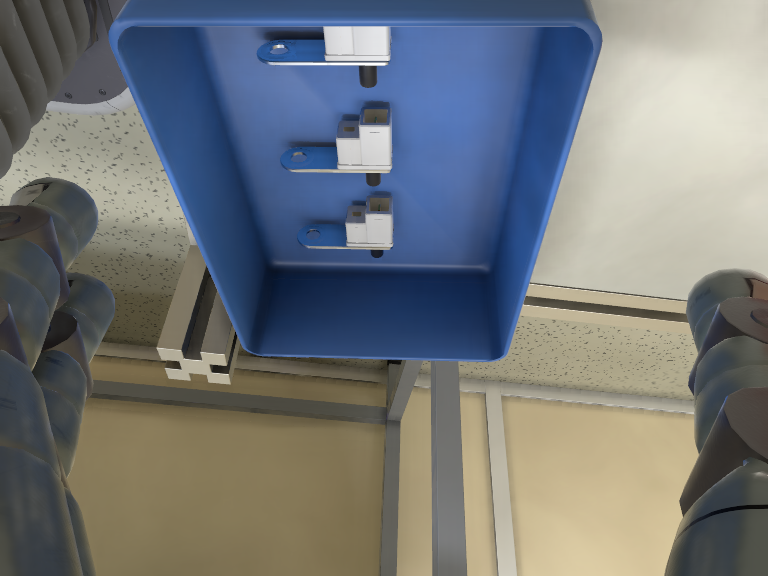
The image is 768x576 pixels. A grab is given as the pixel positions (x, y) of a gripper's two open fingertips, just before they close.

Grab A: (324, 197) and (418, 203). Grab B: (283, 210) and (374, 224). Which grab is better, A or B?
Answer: A

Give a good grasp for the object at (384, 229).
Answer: [[293, 201], [447, 204]]

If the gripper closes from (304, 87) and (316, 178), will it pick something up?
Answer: Yes

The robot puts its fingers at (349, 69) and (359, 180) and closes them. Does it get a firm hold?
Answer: Yes

